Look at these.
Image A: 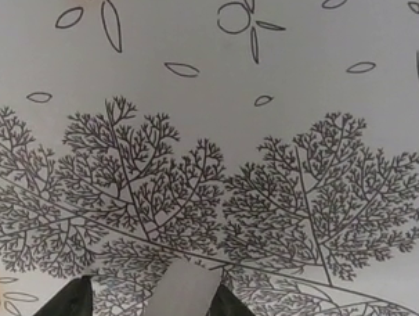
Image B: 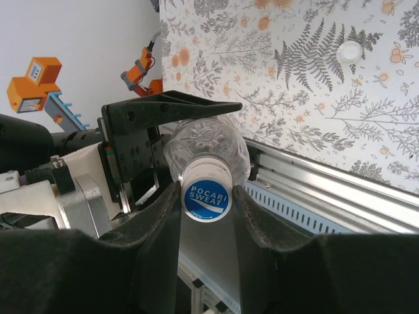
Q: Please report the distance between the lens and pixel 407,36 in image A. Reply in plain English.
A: It's 0.120 m away.
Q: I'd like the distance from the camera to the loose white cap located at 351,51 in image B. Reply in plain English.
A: About 0.346 m.
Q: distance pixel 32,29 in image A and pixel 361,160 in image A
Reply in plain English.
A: ~0.080 m
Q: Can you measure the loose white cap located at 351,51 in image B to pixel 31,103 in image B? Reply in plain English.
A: About 0.640 m apart.
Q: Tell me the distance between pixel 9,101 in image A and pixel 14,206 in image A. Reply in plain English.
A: They're about 0.029 m apart.
